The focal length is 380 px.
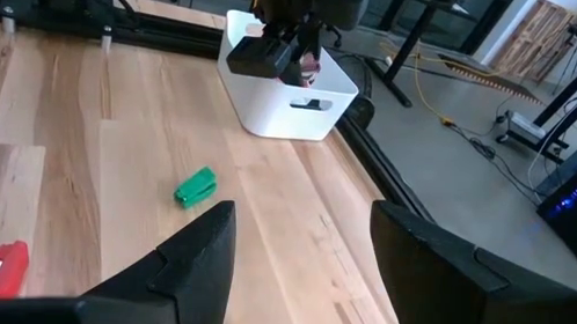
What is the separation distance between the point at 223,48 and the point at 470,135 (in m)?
2.974

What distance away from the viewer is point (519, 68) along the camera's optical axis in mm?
4781

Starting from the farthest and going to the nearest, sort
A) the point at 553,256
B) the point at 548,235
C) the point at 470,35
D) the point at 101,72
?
the point at 470,35
the point at 548,235
the point at 553,256
the point at 101,72

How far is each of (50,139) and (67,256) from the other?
126 mm

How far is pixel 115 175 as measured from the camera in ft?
1.083

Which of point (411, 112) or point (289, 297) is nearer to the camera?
point (289, 297)

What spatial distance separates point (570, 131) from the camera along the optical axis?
10.088ft

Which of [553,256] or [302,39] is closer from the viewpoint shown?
[302,39]

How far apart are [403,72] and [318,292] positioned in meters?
3.643

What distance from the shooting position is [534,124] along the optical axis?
10.799ft

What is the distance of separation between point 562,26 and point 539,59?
0.428 metres

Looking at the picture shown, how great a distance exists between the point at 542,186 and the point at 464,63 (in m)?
2.387

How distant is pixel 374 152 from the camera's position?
0.506m

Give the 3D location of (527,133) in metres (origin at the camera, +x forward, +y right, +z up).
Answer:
(3.152, 1.972, 0.236)

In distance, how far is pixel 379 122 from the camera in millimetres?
2675

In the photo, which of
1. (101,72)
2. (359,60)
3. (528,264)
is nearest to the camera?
(101,72)

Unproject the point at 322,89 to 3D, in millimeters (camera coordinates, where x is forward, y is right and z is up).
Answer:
(501, 45, 97)

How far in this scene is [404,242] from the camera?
0.086 meters

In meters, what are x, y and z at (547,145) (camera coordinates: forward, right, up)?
(3.093, 2.090, 0.137)

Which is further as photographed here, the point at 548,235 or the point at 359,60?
the point at 359,60

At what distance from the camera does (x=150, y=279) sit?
0.063 metres

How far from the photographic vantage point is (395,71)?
314.7 cm

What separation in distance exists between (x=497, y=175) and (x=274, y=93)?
9.083ft
